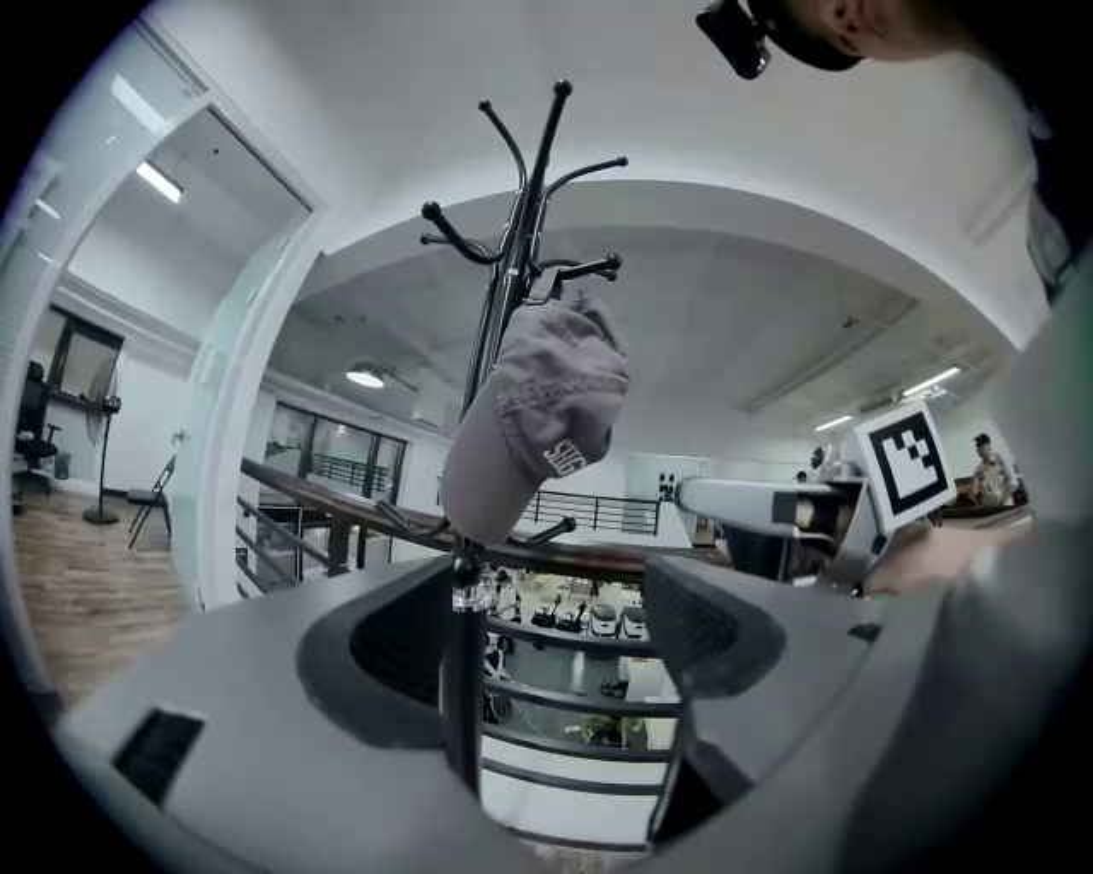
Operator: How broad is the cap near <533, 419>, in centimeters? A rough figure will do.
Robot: 11
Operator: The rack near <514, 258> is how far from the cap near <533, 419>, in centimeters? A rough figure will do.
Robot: 23
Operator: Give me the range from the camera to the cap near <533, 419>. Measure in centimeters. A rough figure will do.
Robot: 19
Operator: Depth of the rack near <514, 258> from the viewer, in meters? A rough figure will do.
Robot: 0.28
